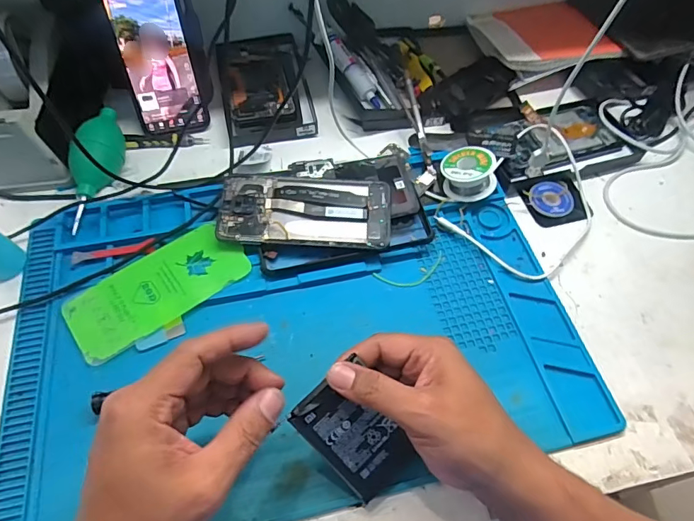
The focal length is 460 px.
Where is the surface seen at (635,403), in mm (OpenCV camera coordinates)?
(245, 121, 389)

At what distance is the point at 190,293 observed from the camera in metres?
0.414

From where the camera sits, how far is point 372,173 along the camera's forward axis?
0.477 m

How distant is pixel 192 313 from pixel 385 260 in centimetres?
18.7

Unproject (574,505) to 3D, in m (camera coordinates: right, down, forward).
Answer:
(0.136, 0.147, 0.274)

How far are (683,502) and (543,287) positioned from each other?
1124 millimetres

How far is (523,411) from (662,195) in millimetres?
324

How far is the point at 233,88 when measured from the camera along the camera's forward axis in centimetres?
54.8

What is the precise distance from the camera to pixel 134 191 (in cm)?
47.0

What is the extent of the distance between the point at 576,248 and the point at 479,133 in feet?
0.554

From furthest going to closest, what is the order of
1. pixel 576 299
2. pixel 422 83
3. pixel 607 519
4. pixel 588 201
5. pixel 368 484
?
pixel 422 83 > pixel 588 201 > pixel 576 299 > pixel 368 484 > pixel 607 519

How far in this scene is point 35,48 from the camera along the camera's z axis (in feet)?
1.545

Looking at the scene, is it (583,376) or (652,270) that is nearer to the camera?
(583,376)

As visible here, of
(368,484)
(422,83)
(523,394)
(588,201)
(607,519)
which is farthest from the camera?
(422,83)

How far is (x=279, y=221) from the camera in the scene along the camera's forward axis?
0.436 m

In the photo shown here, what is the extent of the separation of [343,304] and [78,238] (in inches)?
10.37

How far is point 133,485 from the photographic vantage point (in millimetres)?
240

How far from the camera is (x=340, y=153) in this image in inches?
20.95

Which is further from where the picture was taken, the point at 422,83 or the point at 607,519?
the point at 422,83

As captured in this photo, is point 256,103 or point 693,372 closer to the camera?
point 693,372

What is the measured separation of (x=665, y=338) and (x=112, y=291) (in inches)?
19.90

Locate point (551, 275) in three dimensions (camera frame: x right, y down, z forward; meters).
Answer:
(0.200, 0.015, 0.450)

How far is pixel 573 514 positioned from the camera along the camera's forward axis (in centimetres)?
27.3
